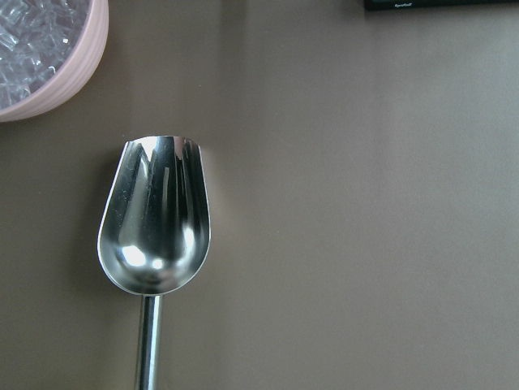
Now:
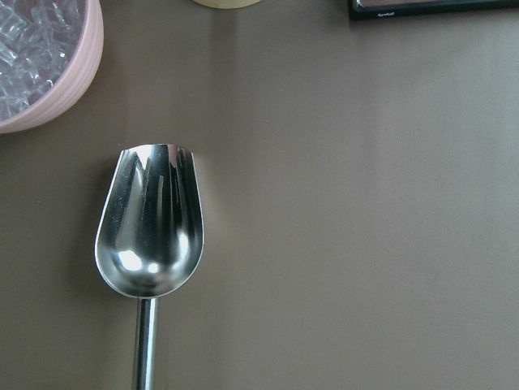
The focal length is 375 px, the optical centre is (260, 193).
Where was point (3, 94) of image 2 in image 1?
[3, 81]
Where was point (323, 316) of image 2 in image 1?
[332, 316]
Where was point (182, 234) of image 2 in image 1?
[187, 229]
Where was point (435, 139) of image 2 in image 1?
[450, 136]
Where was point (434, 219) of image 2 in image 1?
[447, 219]
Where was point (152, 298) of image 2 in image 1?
[157, 295]
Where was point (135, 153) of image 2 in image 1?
[139, 145]
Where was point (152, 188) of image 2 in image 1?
[157, 181]
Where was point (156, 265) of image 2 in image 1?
[160, 261]
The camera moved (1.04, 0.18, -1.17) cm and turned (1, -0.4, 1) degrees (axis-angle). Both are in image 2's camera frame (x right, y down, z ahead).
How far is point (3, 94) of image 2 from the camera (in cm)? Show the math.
Same point in image 1: (3, 81)
Lens distortion: small
Corrected for the turn = (3, 81) rotated by (-1, 0.4, -1) degrees = (6, 93)
Parallax in x = 6 - 3 = 3 px, too small to triangulate
Depth by eye ≈ 32.8 cm
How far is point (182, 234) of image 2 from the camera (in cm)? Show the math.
Same point in image 1: (187, 229)
Lens distortion: small
Corrected for the turn = (187, 229) rotated by (-1, 0.4, -1) degrees = (190, 237)
Parallax in x = 190 - 182 = 8 px, too small to triangulate
Depth by eye ≈ 35.2 cm
